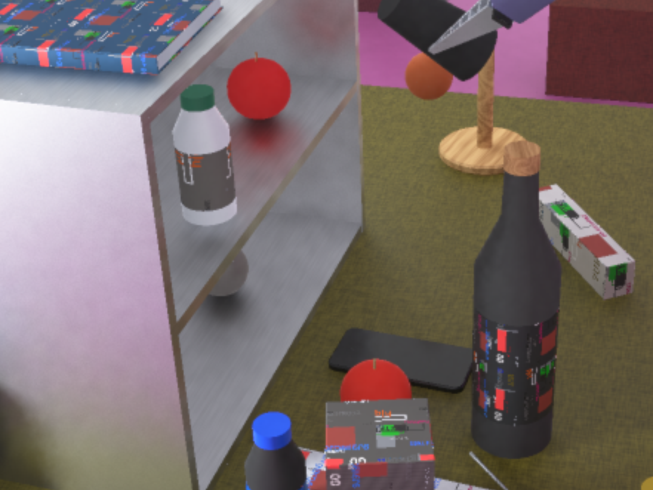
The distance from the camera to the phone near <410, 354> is 1.22 m.
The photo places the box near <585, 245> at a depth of 1.31 m.
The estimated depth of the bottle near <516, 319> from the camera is 1.01 m.
